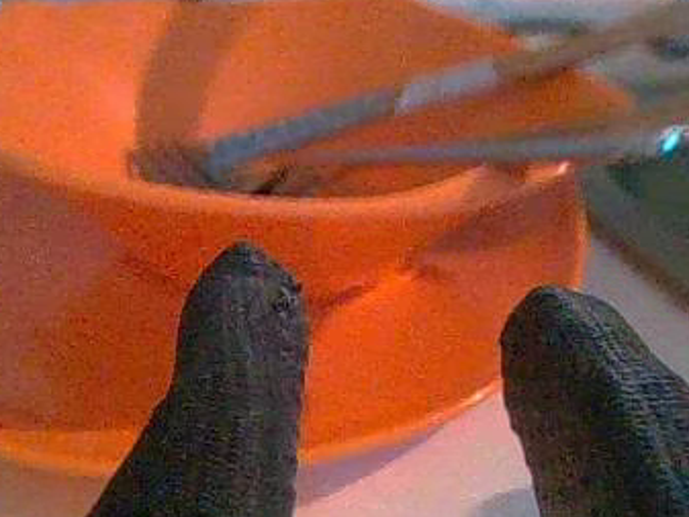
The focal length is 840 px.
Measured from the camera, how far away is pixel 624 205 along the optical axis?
0.324 metres

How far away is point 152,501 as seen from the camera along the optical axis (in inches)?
2.46

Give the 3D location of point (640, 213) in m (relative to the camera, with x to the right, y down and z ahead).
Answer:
(0.114, -0.017, 0.318)

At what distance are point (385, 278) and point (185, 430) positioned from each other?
0.596 ft

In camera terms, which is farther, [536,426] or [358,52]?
[358,52]

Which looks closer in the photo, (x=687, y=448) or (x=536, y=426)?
(x=687, y=448)

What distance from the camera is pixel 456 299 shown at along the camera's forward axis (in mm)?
242

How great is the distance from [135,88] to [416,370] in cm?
14.9

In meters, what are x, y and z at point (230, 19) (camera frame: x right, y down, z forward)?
(-0.043, -0.089, 0.313)

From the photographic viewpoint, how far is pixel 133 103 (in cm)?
28.6

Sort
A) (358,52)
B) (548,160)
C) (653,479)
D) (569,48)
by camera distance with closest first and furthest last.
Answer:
(653,479)
(548,160)
(569,48)
(358,52)

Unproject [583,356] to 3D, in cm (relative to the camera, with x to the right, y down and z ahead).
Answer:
(2.4, 1.0, 8.2)

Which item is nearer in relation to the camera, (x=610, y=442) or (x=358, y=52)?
(x=610, y=442)

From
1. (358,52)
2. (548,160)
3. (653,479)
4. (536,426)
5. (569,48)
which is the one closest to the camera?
(653,479)

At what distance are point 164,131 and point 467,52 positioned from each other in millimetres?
111

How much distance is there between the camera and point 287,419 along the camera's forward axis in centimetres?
8.0

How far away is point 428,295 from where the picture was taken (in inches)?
9.61

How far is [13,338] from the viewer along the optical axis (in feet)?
0.673

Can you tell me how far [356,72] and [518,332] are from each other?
22.7 cm

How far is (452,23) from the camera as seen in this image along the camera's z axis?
30.2cm

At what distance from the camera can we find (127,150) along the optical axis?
275 millimetres

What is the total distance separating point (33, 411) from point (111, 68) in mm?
143
